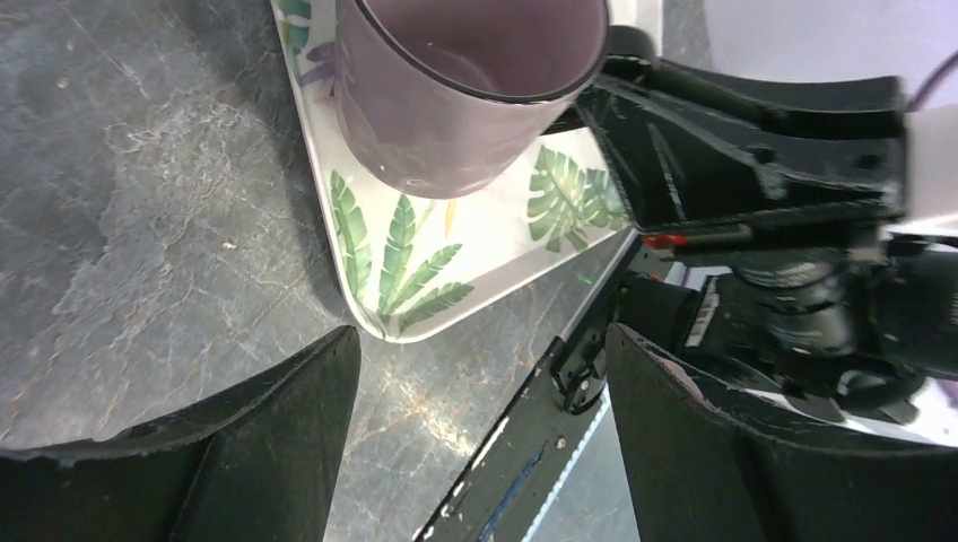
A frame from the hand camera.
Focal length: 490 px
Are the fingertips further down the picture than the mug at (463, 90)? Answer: yes
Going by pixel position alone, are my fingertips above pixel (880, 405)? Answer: yes
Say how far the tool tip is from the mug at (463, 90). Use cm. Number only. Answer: 7
